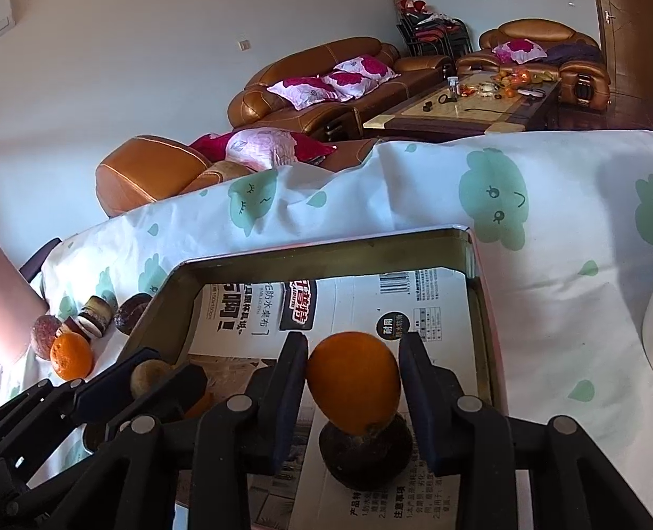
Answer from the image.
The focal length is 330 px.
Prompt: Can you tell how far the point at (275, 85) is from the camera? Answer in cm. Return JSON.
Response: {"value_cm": 224}

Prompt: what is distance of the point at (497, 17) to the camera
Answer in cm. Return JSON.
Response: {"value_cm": 264}

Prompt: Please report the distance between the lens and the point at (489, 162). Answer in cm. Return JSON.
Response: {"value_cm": 18}

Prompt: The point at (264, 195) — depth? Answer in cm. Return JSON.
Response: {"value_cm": 24}

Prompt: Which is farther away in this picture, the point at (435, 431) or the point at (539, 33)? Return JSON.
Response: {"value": "point at (539, 33)"}

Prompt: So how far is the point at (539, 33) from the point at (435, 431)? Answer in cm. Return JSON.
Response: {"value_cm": 391}

